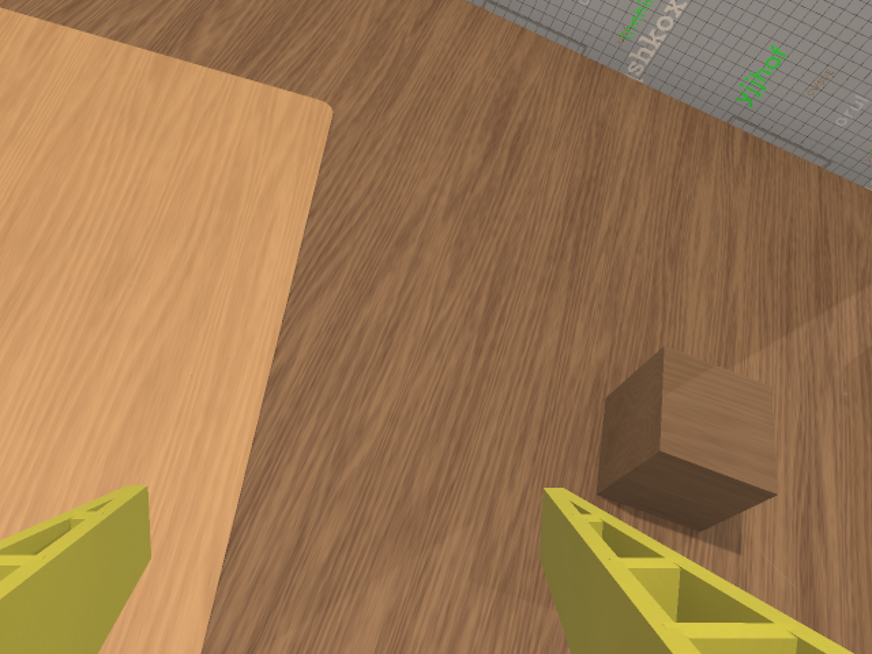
The gap between the jaw tips and the cube is about 7.4 in.
For the fingertips to be even with pixel x=661, y=157, the arm must advance 13.4 in.
With respect to the gripper tips, the lateral displacement of pixel x=661, y=157 is 7.5 in to the right.
